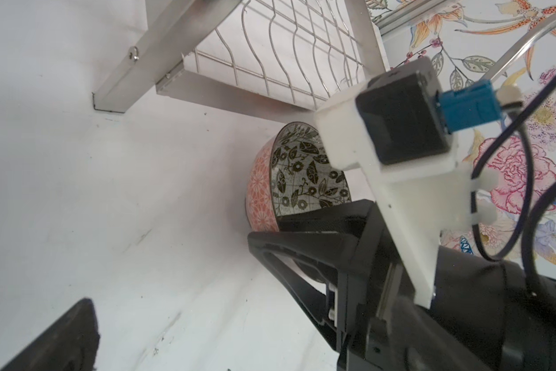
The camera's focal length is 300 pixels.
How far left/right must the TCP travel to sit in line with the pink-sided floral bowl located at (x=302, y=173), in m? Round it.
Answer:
0.05 metres to the right to line up with the pink-sided floral bowl located at (x=302, y=173).
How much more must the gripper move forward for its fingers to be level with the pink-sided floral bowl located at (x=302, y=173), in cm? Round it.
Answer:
15 centimetres or so.
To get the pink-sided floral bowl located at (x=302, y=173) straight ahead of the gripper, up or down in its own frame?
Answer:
For pointing at the pink-sided floral bowl located at (x=302, y=173), the required vertical shift in the end effector's frame is down.
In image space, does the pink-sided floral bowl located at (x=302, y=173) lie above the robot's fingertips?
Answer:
Yes.
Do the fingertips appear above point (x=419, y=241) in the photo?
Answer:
No.
